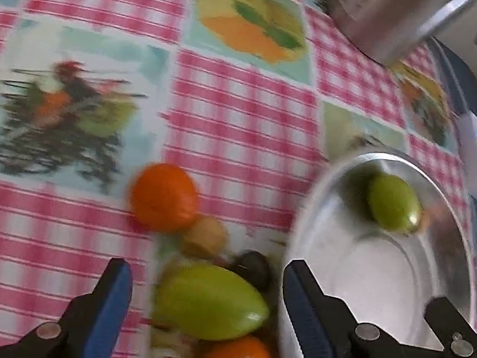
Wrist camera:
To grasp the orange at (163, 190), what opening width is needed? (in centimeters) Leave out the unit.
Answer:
3.4
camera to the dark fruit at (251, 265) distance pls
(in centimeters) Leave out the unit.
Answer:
17.9
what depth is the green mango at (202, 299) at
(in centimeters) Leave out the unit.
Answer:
15.2
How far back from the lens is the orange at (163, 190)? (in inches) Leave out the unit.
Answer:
6.4
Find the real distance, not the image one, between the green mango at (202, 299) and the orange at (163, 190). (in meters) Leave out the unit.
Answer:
0.056
